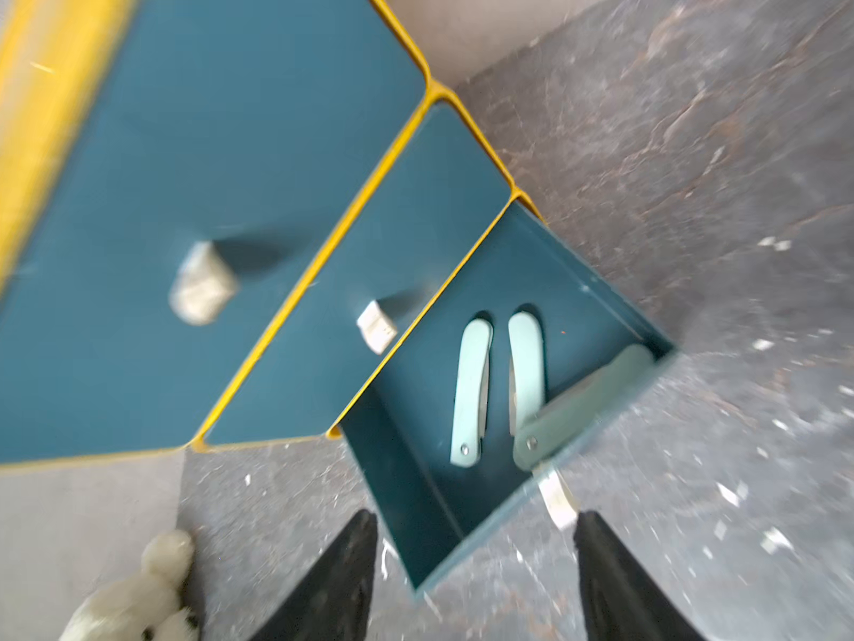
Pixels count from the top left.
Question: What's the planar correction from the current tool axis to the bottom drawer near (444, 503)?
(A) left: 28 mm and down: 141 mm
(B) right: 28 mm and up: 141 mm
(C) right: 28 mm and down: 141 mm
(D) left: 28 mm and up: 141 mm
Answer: A

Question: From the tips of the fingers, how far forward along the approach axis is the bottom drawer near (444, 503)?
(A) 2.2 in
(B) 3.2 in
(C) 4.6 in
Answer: C

